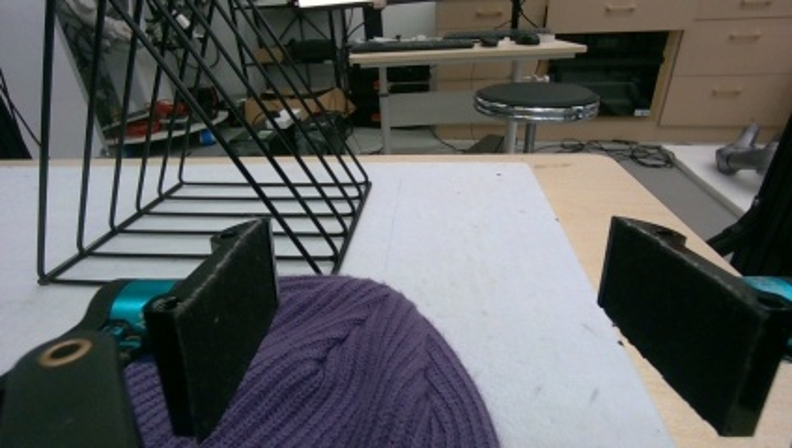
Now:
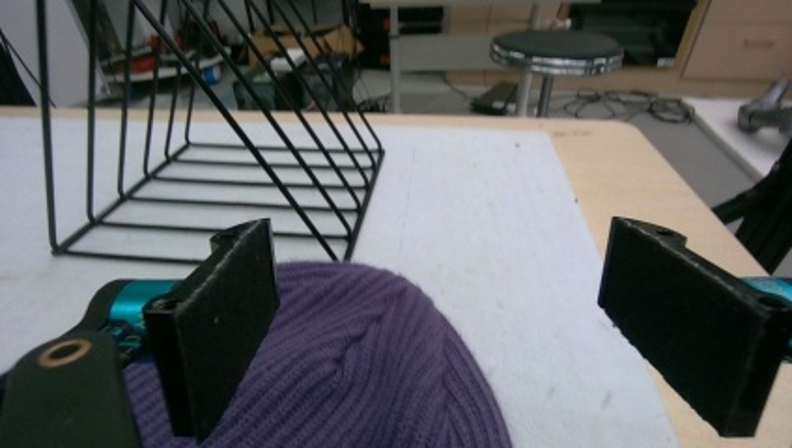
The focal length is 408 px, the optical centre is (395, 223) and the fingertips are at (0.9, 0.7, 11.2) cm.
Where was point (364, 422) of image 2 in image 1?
[346, 419]
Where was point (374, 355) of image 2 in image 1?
[357, 356]
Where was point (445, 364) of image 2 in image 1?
[427, 360]
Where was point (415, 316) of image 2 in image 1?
[397, 317]
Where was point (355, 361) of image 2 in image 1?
[338, 362]
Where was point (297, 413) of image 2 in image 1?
[277, 413]
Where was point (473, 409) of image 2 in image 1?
[456, 401]
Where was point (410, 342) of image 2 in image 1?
[391, 340]
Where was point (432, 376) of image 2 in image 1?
[413, 368]
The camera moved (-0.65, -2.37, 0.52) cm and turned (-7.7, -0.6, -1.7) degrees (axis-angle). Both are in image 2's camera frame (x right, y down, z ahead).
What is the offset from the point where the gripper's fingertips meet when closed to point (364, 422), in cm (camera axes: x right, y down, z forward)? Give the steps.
Same point in image 1: (346, 419)
Lens distortion: small
Corrected for the turn = (346, 419) rotated by (7.7, 0.6, 1.7) degrees = (348, 354)
Parallax in y = 354 − 422 = -68 px
Pixels from centre = 354 − 223 = 131 px
Depth = (focal length × move down − pixels from centre × move ahead) ÷ parallax = (408 × (-2.37) − 131 × 0.52) ÷ (-68) = (-966.96 − 68.12) ÷ (-68) = -1035.08 ÷ (-68) = 15.2 cm
Right of the camera = (x − centre x) × depth ÷ focal length = (364 − 395) × 15.2 ÷ 408 = -1.2 cm
Down from the camera = (y − centre y) × depth ÷ focal length = (422 − 223) × 15.2 ÷ 408 = 7.4 cm
From the fingertips = (right, down, depth) − fingertips = (-1.2, 7.4, 15.2) − (0.9, 0.7, 11.2) = (-2.1, 6.7, 4.0) cm
Between the fingers? no
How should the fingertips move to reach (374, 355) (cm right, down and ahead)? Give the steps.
Same point in image 1: (357, 356)
Lens distortion: small
Corrected for the turn = (357, 356) rotated by (7.7, 0.6, 1.7) degrees = (360, 296)
Parallax in y = 296 − 355 = -59 px
Pixels from centre = 296 − 223 = 73 px
Depth = (focal length × move down − pixels from centre × move ahead) ÷ parallax = (408 × (-2.37) − 73 × 0.52) ÷ (-59) = (-966.96 − 37.96) ÷ (-59) = -1004.92 ÷ (-59) = 17.0 cm
Right of the camera = (x − centre x) × depth ÷ focal length = (374 − 395) × 17.0 ÷ 408 = -0.9 cm
Down from the camera = (y − centre y) × depth ÷ focal length = (355 − 223) × 17.0 ÷ 408 = 5.5 cm
From the fingertips = (right, down, depth) − fingertips = (-0.9, 5.5, 17.0) − (0.9, 0.7, 11.2) = (-1.8, 4.8, 5.8) cm
Between the fingers? no
